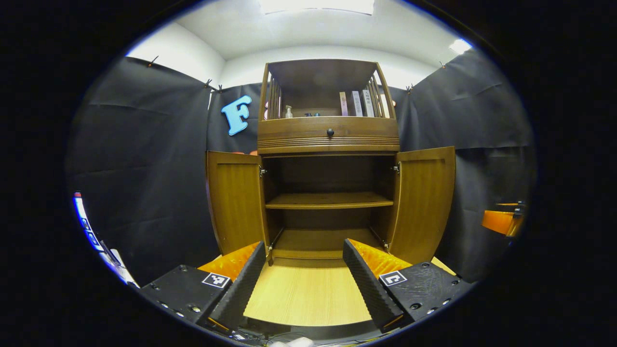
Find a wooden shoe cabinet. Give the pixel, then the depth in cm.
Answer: (329, 140), 51.7 centimetres
